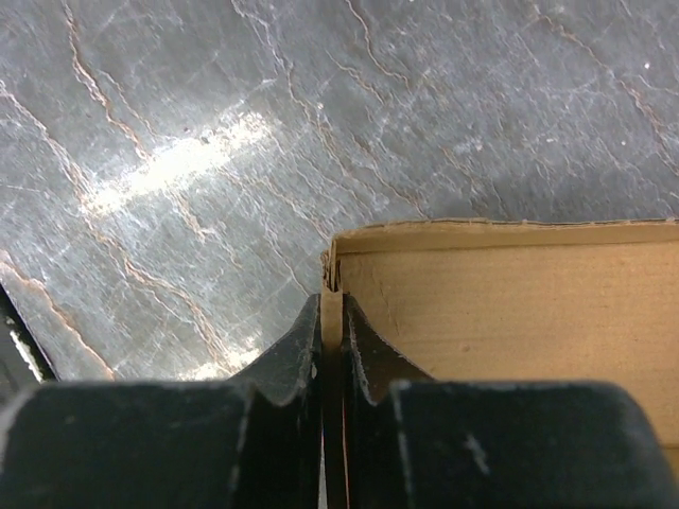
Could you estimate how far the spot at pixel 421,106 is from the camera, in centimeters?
~15.1 cm
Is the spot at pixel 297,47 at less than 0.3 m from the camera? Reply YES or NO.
YES
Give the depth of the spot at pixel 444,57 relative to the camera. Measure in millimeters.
~150 mm
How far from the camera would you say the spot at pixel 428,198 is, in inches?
~6.1 in
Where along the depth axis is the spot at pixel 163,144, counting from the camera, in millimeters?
~148 mm
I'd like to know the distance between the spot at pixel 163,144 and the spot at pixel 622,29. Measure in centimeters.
~17.4 cm
